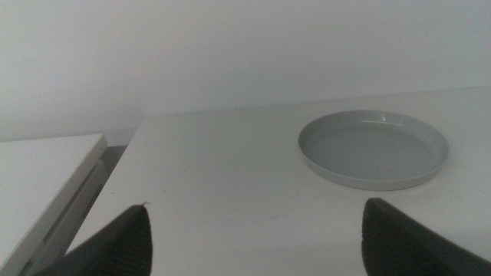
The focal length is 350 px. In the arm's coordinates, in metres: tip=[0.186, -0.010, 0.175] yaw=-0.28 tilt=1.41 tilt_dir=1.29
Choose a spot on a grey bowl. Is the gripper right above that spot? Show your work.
Grey bowl: pixel (374, 149)
Where the gripper would land: below the image
Offset right in the image ≈ 0.170 m
Offset up in the image ≈ 0.321 m
Image right, in the arm's axes = (cos(yaw), sin(yaw)) = (cos(-0.28), sin(-0.28)) = (0.961, -0.276)
Image up, in the arm's axes = (-sin(yaw), cos(yaw)) = (0.276, 0.961)
Move = offset right × image right + offset up × image up = 0.170 × (0.961, -0.276) + 0.321 × (0.276, 0.961) = (0.252, 0.262) m
New position = tip + move = (0.186, -0.010) + (0.252, 0.262) = (0.438, 0.252) m
Length of the move = √(0.252² + 0.262²) = 0.364 m
Lined up (within 0.02 m)? 0.364 ≥ 0.02, so no
